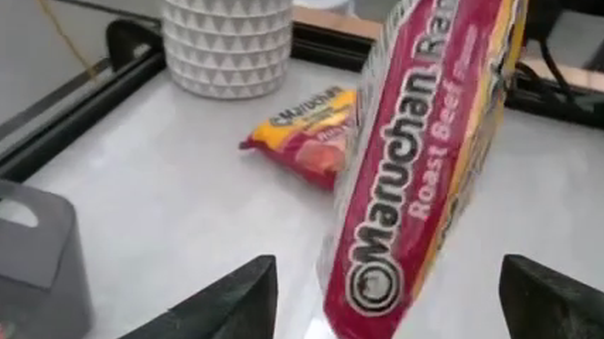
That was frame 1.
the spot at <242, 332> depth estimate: 0.08 m.
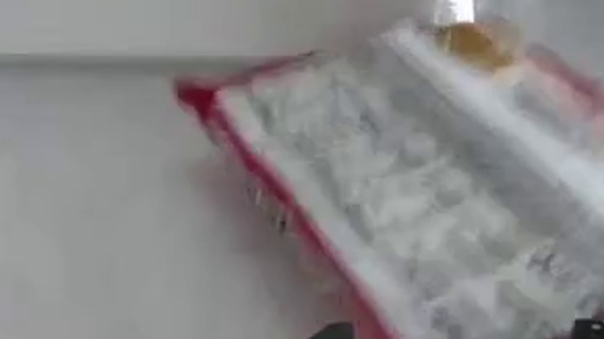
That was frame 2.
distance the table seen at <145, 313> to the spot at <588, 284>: 0.11 m.
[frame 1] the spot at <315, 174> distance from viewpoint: 0.38 m.
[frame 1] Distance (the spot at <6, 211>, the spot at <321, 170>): 0.24 m.
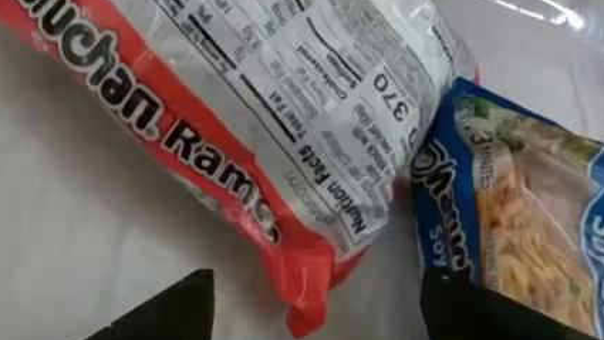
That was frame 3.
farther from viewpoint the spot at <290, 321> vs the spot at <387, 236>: The spot at <387, 236>.
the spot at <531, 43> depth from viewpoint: 0.22 m.
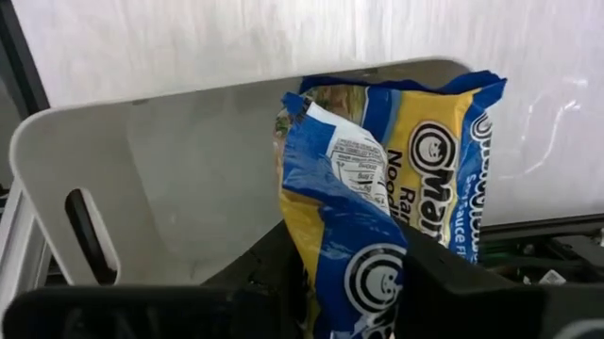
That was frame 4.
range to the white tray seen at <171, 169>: 0.21 m.
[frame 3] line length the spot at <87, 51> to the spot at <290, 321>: 0.07 m.
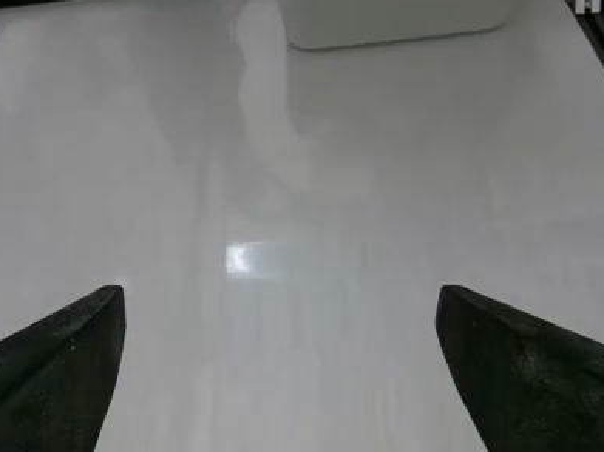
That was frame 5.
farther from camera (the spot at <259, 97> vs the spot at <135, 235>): The spot at <259, 97>.
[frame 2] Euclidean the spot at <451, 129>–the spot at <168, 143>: 0.10 m.
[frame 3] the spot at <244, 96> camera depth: 0.09 m.
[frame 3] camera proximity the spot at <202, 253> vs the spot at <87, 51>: The spot at <87, 51>.
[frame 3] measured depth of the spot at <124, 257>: 0.10 m.
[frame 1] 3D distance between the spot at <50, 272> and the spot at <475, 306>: 0.28 m.
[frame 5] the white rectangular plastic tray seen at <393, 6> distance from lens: 0.38 m.
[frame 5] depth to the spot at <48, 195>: 0.36 m.
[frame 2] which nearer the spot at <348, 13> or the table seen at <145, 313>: The table seen at <145, 313>.
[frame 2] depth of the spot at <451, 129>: 0.17 m.
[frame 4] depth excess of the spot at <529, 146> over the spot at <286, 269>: 0.17 m.
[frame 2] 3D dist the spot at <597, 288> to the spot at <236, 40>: 0.16 m.
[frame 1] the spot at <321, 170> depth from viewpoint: 0.38 m.
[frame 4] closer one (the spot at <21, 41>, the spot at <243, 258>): The spot at <243, 258>.
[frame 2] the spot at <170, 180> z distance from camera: 0.21 m.
